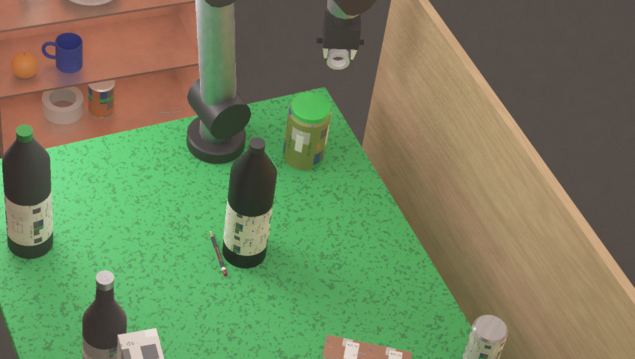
the bottle at (249, 206) camera depth: 8.6 feet
camera-nearest of the surface at (383, 32) and the surface at (64, 167): The surface at (64, 167)
the surface at (380, 16) camera range: 14.4 feet
